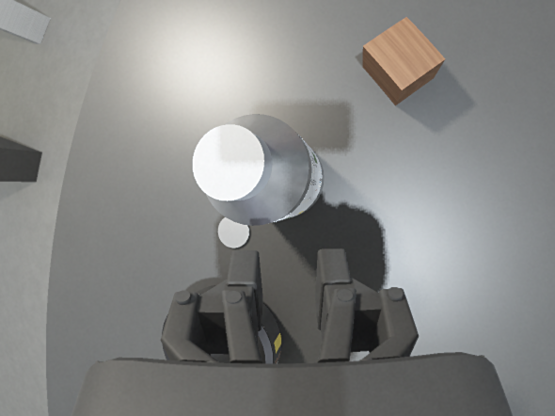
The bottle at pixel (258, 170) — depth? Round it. roughly 13 centimetres
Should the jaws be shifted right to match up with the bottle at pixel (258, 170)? no
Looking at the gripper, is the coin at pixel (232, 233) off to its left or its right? left
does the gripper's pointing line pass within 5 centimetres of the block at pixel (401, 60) no
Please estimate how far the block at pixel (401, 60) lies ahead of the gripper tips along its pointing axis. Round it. roughly 12 centimetres
